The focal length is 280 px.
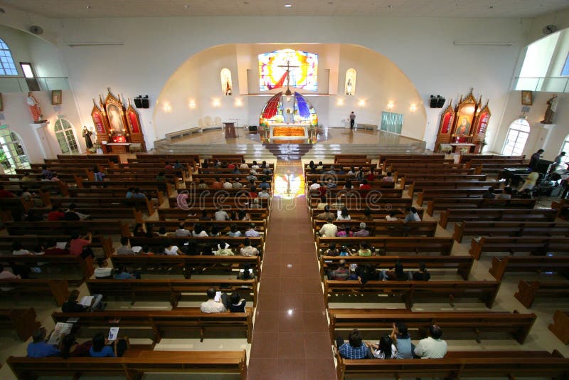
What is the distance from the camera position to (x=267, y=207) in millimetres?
7707

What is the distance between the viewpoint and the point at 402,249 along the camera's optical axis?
20.1 feet

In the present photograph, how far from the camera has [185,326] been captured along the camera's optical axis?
13.8ft

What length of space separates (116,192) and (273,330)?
22.8ft

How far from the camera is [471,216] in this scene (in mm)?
7340

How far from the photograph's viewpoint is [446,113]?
14898mm

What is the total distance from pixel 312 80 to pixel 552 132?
12730 mm

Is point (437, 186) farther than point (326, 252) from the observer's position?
Yes

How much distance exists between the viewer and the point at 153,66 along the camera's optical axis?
573 inches

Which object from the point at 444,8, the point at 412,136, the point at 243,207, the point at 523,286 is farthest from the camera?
the point at 412,136

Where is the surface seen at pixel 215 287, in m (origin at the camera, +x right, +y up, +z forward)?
(-1.19, -1.69, 4.80)

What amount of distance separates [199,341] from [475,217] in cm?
725

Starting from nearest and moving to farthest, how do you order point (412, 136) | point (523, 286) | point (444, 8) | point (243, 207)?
point (523, 286), point (243, 207), point (444, 8), point (412, 136)

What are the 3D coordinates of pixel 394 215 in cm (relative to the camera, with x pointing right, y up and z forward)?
(286, -68, 719)

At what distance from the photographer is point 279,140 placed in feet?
49.7

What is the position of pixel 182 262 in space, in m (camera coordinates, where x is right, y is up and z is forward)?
(-1.98, -1.40, 5.36)

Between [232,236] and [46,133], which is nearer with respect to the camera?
[232,236]

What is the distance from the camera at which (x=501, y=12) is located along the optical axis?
12555 mm

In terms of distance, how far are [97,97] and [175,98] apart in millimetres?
3978

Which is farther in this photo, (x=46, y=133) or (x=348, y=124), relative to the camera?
(x=348, y=124)

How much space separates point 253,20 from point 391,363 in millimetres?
15176

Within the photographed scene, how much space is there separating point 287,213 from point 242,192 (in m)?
1.50

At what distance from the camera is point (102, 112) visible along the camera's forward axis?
49.8ft
